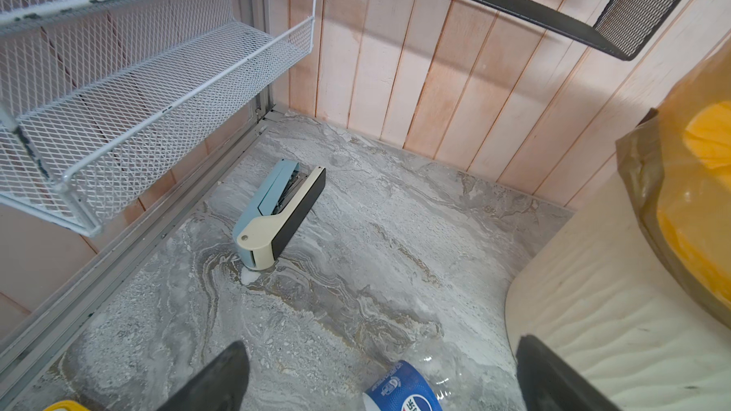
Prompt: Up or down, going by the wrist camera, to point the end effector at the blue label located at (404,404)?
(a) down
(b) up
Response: (a) down

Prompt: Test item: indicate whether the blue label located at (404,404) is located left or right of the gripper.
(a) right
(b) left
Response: (a) right

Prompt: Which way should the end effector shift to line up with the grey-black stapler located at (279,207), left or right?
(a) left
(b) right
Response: (a) left

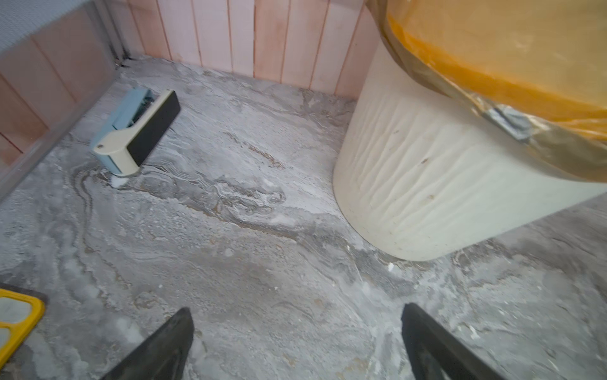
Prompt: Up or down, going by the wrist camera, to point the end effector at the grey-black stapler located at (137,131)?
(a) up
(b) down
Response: (a) up

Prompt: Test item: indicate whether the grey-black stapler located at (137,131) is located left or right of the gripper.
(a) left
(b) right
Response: (a) left

